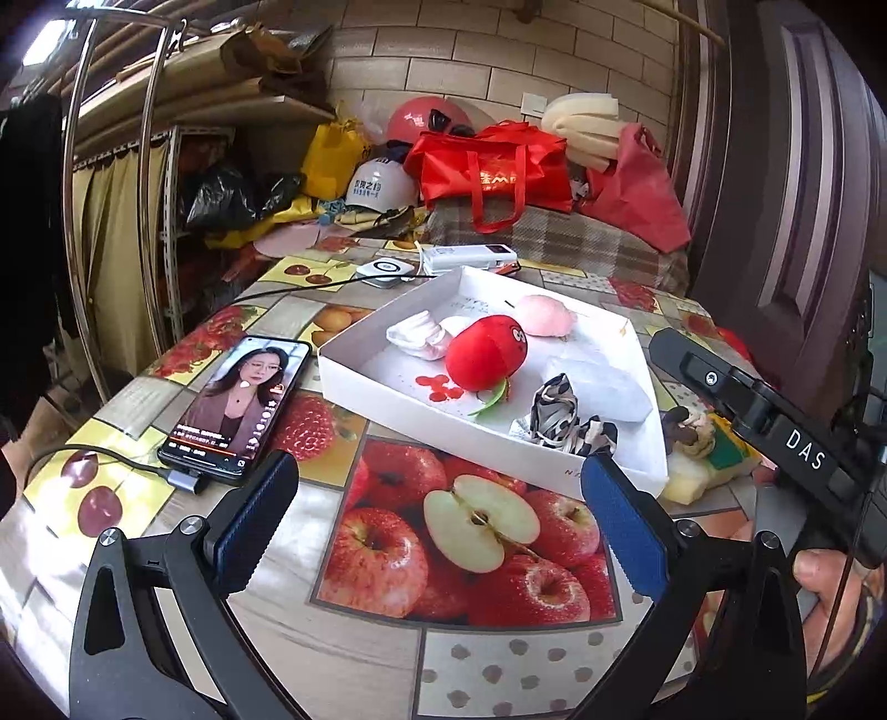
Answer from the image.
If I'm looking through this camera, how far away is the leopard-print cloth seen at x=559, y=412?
20.5 cm.
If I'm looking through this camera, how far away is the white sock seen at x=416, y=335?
30.2 cm.
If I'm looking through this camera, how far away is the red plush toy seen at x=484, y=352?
24.0 cm.
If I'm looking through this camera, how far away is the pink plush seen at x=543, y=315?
37.7 cm.
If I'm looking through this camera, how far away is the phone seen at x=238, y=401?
21.6 cm.
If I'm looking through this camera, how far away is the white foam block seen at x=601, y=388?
24.2 cm.
